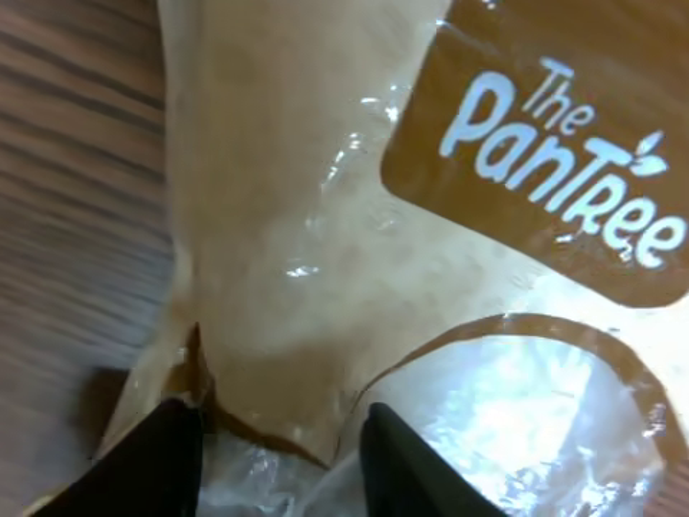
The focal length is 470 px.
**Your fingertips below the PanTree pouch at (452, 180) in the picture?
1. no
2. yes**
2

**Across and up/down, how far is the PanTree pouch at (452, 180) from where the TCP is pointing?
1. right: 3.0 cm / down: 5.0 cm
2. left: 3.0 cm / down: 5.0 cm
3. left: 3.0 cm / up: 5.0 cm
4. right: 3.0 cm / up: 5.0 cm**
4

